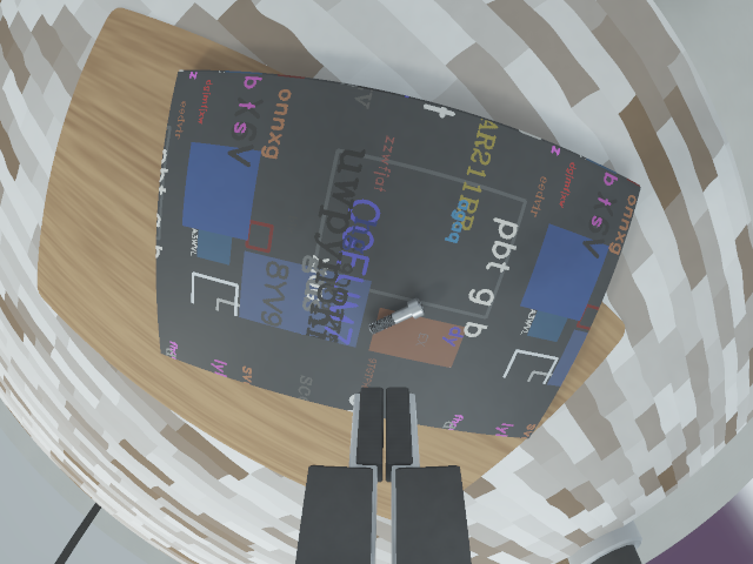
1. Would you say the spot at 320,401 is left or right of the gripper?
The answer is left.
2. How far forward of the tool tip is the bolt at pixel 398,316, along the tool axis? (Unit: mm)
Roughly 33mm.
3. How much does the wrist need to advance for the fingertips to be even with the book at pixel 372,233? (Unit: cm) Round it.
5cm or so.
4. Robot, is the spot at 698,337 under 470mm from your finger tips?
Yes.
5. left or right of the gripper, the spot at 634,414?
The answer is right.
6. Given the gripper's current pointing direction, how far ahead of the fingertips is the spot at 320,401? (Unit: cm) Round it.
Around 3cm forward.
